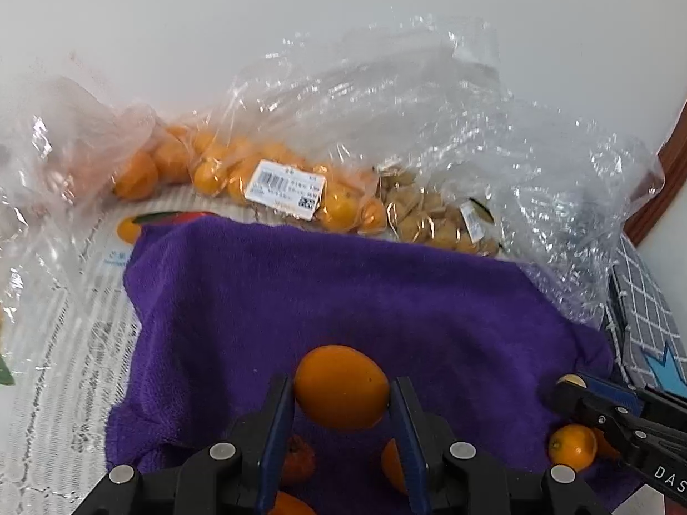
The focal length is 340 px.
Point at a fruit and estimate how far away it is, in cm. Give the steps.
Pixel: (341, 389)
Opposite edges: (333, 428), (349, 347)
Size in the image = √((349 − 333)² + (428 − 347)²) = 83 px
True size ≈ 2.8 cm
Depth = focal length × true size ÷ size in the image = 340 × 2.8 ÷ 83 = 11.5 cm
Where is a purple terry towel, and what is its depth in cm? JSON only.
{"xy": [230, 301], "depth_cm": 18.0}
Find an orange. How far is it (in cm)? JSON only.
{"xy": [573, 444], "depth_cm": 15.9}
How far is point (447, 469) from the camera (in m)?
0.073
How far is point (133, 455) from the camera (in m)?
0.088
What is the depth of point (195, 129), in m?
0.250
